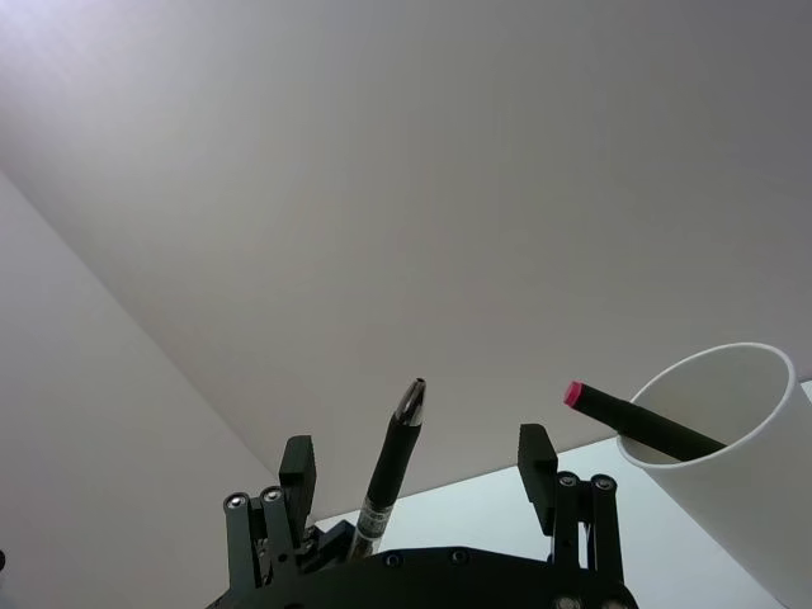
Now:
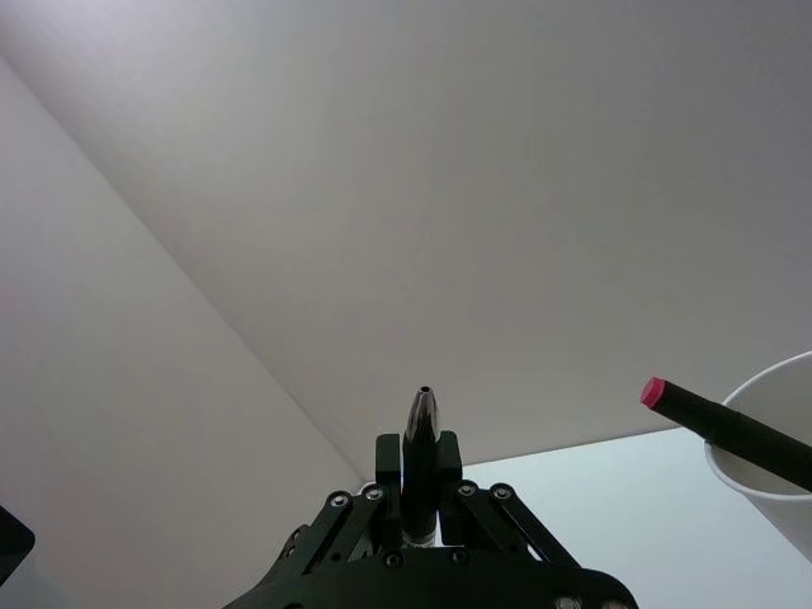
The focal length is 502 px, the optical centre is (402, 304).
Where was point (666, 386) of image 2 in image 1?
[583, 388]
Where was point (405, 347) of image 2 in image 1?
[354, 378]
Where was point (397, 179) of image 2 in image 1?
[346, 220]
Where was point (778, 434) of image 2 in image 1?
[671, 422]
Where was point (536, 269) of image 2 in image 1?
[474, 300]
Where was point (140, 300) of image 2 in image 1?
[81, 341]
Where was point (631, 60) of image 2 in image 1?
[545, 121]
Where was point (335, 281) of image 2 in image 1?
[286, 316]
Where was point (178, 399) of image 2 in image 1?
[121, 441]
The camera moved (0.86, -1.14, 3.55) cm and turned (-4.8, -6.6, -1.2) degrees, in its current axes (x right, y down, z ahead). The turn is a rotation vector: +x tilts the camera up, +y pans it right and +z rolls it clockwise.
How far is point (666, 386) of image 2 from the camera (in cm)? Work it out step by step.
Same point in image 1: (583, 388)
Lens distortion: small
Without the rotation = (583, 388) rotated by (4.8, 6.6, 1.2) degrees = (648, 353)
Parallax in y = 353 − 386 = -33 px
Pixels from centre = 353 − 304 = 49 px
Depth = (focal length × move down − pixels from centre × move ahead) ÷ parallax = (502 × (-1.14) − 49 × 3.55) ÷ (-33) = (-572.28 − 173.95) ÷ (-33) = -746.23 ÷ (-33) = 22.6 cm
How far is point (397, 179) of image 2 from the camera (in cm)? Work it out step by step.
Same point in image 1: (346, 220)
Lens distortion: small
Without the rotation = (346, 220) rotated by (4.8, 6.6, 1.2) degrees = (406, 176)
Parallax in x = 406 − 397 = 9 px, too small to triangulate
Depth ≈ 47.4 cm
